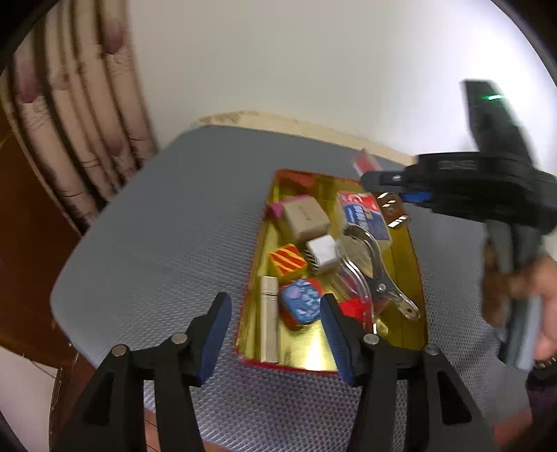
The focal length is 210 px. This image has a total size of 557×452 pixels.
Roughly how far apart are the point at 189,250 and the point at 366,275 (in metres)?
0.23

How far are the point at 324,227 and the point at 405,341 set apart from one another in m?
0.17

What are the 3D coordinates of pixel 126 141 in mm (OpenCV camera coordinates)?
(-513, -332, 552)

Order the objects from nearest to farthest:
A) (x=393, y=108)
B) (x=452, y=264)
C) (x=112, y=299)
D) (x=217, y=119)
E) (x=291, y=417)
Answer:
(x=291, y=417), (x=112, y=299), (x=452, y=264), (x=393, y=108), (x=217, y=119)

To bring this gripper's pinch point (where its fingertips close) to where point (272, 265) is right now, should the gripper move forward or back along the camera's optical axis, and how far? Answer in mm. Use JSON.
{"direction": "forward", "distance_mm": 100}

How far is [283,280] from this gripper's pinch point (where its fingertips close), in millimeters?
97

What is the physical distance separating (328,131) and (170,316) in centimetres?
52.1

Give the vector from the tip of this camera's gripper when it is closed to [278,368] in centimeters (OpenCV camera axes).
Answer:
(0.2, 6.9, 1.8)

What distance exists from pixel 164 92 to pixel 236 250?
60.8cm

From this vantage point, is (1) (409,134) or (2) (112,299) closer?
(2) (112,299)

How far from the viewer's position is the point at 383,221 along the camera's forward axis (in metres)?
0.28

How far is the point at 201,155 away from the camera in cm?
41.5

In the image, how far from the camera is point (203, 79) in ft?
1.49

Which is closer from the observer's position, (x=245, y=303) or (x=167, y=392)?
(x=167, y=392)

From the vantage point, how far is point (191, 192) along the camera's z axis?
346 millimetres

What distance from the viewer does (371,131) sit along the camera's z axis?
467 mm

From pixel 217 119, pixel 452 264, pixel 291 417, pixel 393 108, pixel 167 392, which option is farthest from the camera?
pixel 217 119

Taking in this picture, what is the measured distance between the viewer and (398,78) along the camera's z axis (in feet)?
1.08

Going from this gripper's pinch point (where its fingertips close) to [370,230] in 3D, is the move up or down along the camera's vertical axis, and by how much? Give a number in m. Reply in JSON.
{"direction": "up", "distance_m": 0.044}

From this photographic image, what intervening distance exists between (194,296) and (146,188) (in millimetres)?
250

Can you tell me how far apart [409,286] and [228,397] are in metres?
0.24

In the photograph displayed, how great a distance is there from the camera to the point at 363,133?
1.568 ft

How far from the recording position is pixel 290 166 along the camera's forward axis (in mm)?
400

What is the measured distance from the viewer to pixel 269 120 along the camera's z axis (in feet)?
1.65

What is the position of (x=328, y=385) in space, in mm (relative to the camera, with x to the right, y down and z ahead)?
(56, 157, 183)

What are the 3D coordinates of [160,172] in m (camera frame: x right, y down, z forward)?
(-0.237, -0.134, 0.381)

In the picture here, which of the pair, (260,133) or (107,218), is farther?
(260,133)
